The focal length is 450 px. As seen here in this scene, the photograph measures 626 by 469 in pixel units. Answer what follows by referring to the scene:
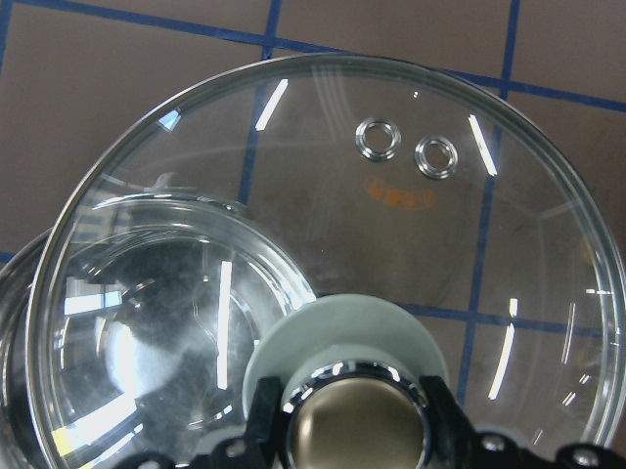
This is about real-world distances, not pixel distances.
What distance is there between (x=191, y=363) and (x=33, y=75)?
0.349 m

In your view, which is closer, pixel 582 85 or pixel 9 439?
pixel 9 439

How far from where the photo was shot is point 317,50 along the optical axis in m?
0.442

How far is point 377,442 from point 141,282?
0.444 feet

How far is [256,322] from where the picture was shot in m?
0.233

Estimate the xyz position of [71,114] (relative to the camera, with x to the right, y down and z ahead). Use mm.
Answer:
(-228, -108, 417)

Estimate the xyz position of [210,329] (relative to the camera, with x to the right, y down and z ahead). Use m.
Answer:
(-0.054, 0.049, 0.225)

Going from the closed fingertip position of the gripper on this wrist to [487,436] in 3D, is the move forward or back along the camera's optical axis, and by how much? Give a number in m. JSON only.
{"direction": "back", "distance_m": 0.047}

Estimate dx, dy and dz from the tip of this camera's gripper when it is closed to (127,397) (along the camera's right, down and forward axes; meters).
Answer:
(-0.097, 0.015, 0.044)

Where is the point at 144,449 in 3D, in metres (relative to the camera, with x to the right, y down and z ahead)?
(-0.079, 0.099, 0.204)

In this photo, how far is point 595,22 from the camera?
1.549ft

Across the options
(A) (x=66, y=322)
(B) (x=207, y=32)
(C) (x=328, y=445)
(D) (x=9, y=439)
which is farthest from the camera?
(B) (x=207, y=32)

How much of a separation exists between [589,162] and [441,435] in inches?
17.21

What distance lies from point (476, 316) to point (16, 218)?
44.9 cm

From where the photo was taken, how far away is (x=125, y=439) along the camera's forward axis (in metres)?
0.200

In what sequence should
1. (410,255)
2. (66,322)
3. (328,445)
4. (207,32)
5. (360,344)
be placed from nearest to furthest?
(328,445) < (360,344) < (66,322) < (410,255) < (207,32)

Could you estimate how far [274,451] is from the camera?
131 mm

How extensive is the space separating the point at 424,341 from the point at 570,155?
39.6 cm

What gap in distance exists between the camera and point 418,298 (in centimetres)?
44.7

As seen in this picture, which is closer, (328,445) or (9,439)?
(328,445)

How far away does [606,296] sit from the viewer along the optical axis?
187mm

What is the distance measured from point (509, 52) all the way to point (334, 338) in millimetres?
422

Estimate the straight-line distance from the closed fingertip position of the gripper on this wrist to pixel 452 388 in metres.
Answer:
0.315

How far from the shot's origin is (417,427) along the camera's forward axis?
0.131 meters

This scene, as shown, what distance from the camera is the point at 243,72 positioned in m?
0.218

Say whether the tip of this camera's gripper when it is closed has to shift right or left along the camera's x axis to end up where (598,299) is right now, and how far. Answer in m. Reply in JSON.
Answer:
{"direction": "right", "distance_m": 0.106}
